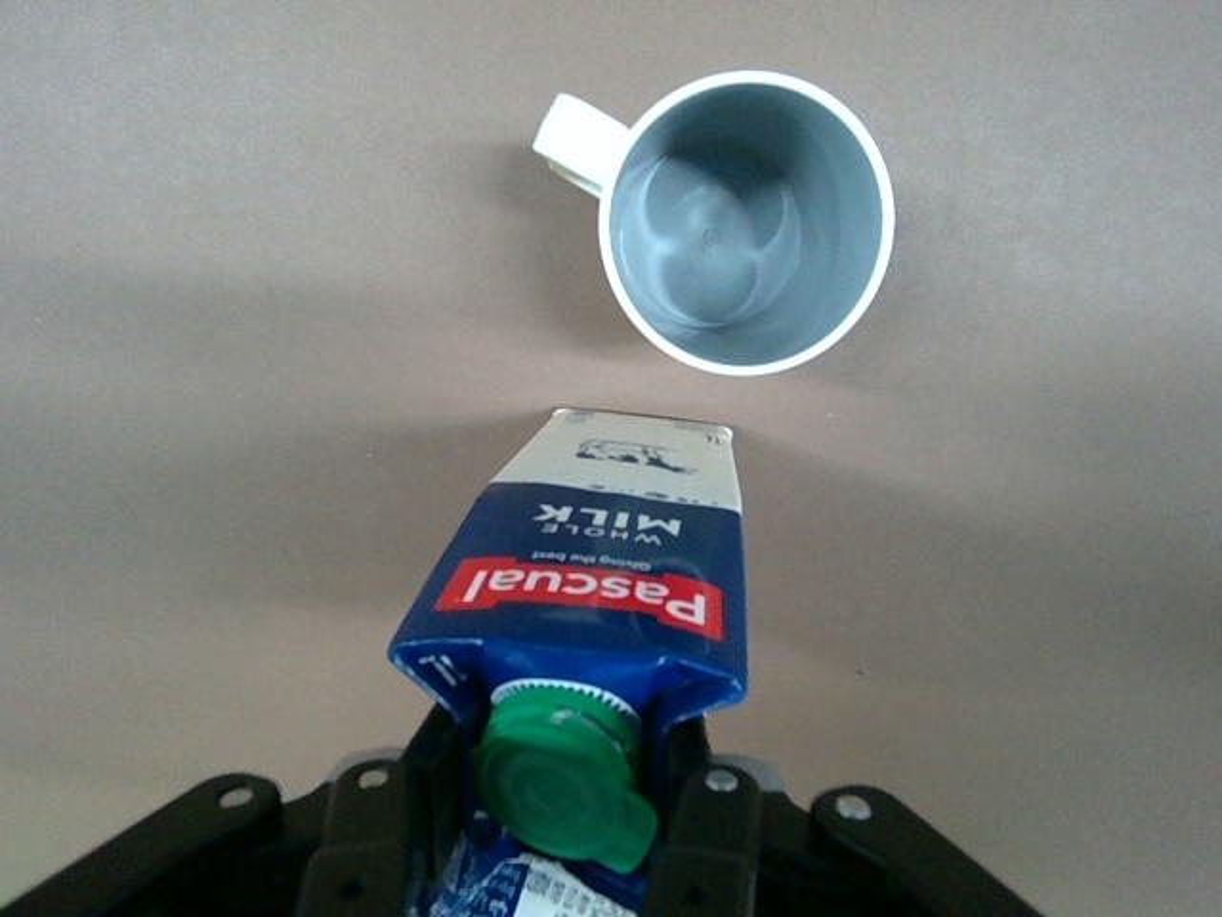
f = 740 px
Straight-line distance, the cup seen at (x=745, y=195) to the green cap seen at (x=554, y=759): twenty-three centimetres.
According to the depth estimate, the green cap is thirteen centimetres from the camera.
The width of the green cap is three centimetres.
